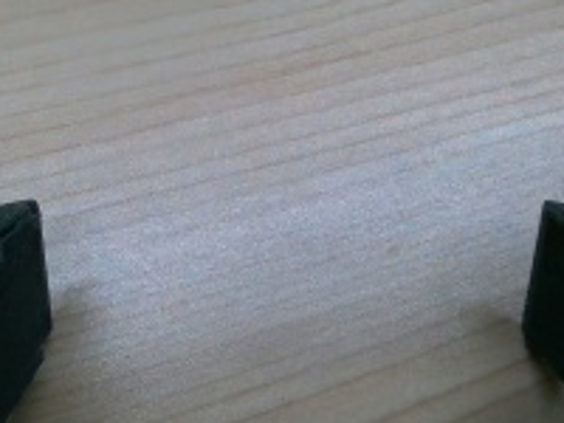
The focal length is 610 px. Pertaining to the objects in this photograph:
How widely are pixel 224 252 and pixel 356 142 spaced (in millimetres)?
35

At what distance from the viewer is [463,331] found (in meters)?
0.107

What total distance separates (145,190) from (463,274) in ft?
0.196

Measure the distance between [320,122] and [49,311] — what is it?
0.063m

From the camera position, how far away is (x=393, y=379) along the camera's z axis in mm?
102

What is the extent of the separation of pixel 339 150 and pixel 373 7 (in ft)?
0.131

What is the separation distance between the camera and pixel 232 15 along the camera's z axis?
136mm

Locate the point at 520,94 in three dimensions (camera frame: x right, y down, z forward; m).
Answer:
(0.049, -0.024, 0.131)

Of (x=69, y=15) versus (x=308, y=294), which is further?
(x=69, y=15)

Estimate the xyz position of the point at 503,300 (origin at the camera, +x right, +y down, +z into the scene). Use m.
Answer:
(0.038, 0.015, 0.110)

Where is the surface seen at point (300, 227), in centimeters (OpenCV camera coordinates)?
(0.3, 0.3, 11.3)

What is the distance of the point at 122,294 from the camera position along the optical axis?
0.105 meters

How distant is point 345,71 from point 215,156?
1.36 inches

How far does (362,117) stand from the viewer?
12.6 cm

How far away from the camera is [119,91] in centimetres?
12.4

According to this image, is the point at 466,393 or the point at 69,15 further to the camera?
the point at 69,15

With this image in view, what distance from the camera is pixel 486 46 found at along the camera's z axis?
137 mm

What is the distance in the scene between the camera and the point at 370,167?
12.0cm

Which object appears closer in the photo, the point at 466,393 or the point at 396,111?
the point at 466,393

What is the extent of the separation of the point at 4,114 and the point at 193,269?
0.052m

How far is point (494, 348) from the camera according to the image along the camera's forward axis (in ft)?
0.349
